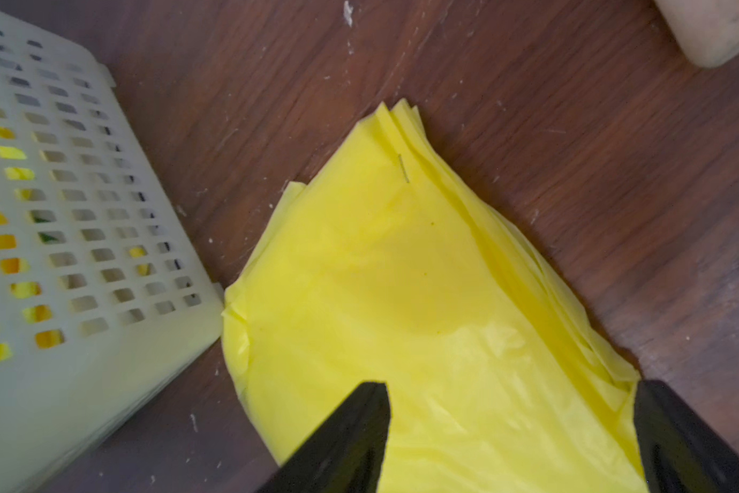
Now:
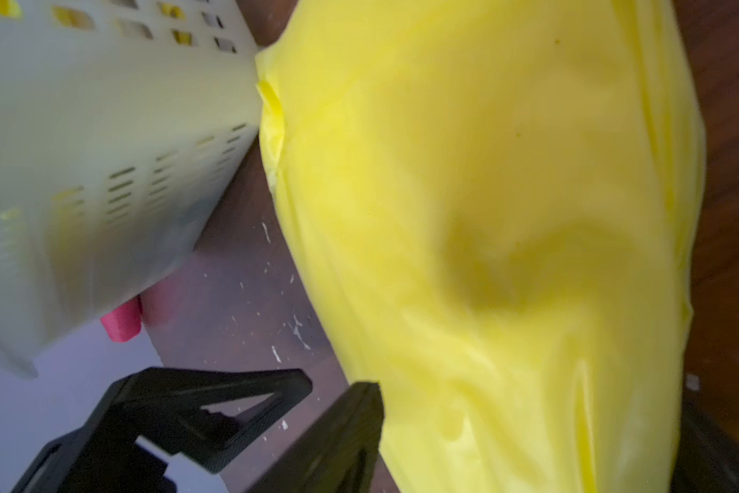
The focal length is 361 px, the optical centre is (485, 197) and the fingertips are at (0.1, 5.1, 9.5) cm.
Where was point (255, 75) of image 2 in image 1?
[223, 306]
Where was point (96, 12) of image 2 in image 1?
[83, 320]
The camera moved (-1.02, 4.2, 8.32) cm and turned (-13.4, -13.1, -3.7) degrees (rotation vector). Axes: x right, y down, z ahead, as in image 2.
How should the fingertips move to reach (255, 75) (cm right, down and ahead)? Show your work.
Match in image 1: (223, 306)
Lens distortion: small, but non-square pixels can throw off triangulation
Depth ≈ 15.8 cm
Right of the camera ≈ -10.1 cm
Down from the camera ≈ -5.0 cm
Offset = (right, down, depth) − fingertips = (-10.1, -5.0, 15.8) − (0.1, 5.1, 9.5) = (-10.2, -10.1, 6.3) cm
Would closing now pinch that exact spot? no
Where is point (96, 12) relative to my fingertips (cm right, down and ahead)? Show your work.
Match in image 1: (83, 320)
Lens distortion: small, but non-square pixels can throw off triangulation
Depth ≈ 11.3 cm
Right of the camera ≈ -12.2 cm
Down from the camera ≈ -5.4 cm
Offset = (right, down, depth) − fingertips = (-12.2, -5.4, 11.3) − (0.1, 5.1, 9.5) = (-12.3, -10.5, 1.8) cm
Would closing now pinch that exact spot? no
